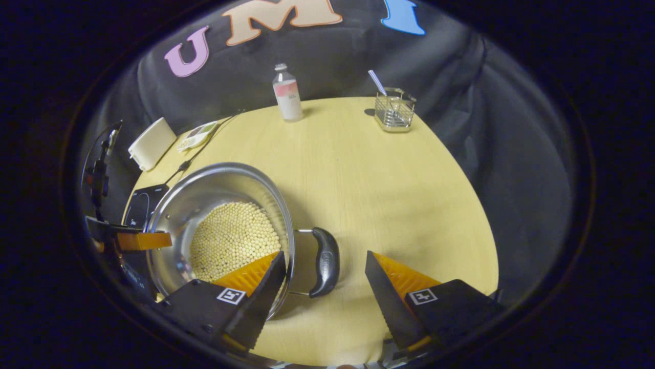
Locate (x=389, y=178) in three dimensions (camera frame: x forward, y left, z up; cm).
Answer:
(27.4, -10.7, 2.1)

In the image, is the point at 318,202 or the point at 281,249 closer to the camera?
the point at 281,249

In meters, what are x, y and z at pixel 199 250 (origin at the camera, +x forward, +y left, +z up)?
(0.194, 0.215, -0.116)

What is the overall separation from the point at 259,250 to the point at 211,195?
0.454 feet

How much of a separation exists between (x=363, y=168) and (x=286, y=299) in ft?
0.873

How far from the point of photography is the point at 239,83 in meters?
0.457

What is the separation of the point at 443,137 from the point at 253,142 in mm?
826

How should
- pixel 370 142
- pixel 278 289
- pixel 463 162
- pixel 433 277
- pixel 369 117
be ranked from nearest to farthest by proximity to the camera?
pixel 278 289, pixel 433 277, pixel 370 142, pixel 369 117, pixel 463 162

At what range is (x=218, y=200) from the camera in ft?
0.791

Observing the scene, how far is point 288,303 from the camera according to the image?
0.156 m

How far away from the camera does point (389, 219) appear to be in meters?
0.224

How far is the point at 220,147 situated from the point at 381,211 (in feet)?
1.527

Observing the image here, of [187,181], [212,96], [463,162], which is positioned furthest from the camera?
[463,162]

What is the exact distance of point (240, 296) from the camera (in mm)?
61

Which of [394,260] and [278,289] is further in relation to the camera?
[394,260]

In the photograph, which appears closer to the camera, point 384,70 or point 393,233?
point 393,233

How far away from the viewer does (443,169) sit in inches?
10.88

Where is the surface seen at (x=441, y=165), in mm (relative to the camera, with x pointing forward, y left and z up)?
(285, -237, 56)

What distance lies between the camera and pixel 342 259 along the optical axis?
19.4 cm

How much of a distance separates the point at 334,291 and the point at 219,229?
0.676 feet

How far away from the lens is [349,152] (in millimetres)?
324

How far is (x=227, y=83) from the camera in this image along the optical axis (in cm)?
44.7

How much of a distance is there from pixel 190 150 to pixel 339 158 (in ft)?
1.708
